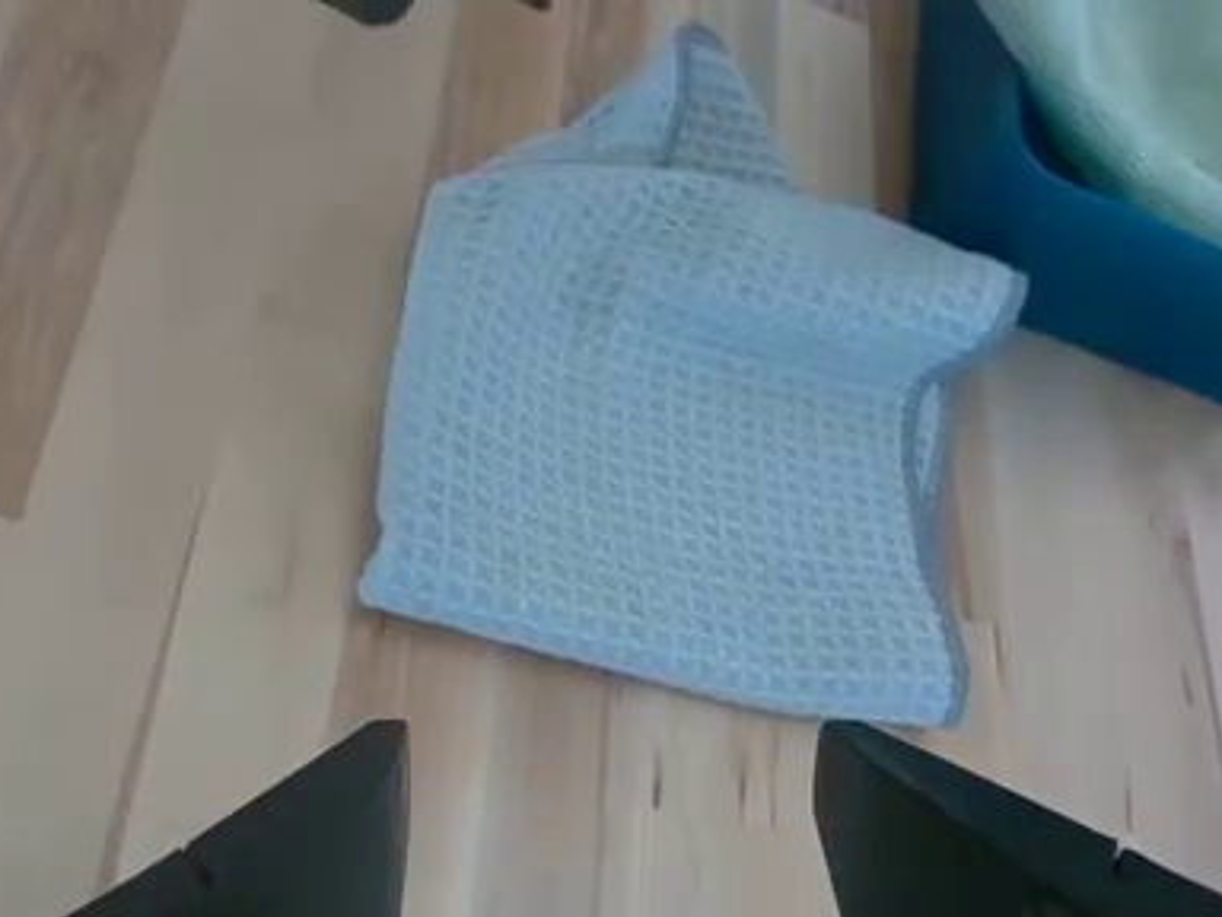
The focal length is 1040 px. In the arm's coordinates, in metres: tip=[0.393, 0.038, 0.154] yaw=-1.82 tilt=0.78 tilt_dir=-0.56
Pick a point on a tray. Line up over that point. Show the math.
Tray: at (1150, 237)
Where the gripper would land: (365, 887)
Offset right in the image ≈ 0.241 m
Offset up in the image ≈ 0.209 m
Image right, in the arm's axes = (cos(yaw), sin(yaw)) = (cos(-1.82), sin(-1.82)) = (-0.247, -0.969)
Image up, in the arm's axes = (-sin(yaw), cos(yaw)) = (0.969, -0.247)
Move = offset right · image right + offset up · image up = 0.241 · (-0.247, -0.969) + 0.209 · (0.969, -0.247) = (0.143, -0.285) m
Target = tip + move = (0.393, 0.038) + (0.143, -0.285) = (0.536, -0.247) m
Distance to move = √(0.143² + (-0.285)²) = 0.319 m
Lined up to begin with (within 0.02 m)? 0.319 ≥ 0.02, so no
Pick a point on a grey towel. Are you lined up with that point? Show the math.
Grey towel: at (679, 447)
Where the gripper would land: (365, 887)
Offset right in the image ≈ 0.094 m
Offset up in the image ≈ 0.138 m
Image right, in the arm's axes = (cos(yaw), sin(yaw)) = (cos(-1.82), sin(-1.82)) = (-0.247, -0.969)
Image up, in the arm's axes = (-sin(yaw), cos(yaw)) = (0.969, -0.247)
Move = offset right · image right + offset up · image up = 0.094 · (-0.247, -0.969) + 0.138 · (0.969, -0.247) = (0.111, -0.125) m
Target = tip + move = (0.393, 0.038) + (0.111, -0.125) = (0.504, -0.087) m
Distance to move = √(0.111² + (-0.125)²) = 0.167 m
Lined up (within 0.02 m)? 0.167 ≥ 0.02, so no
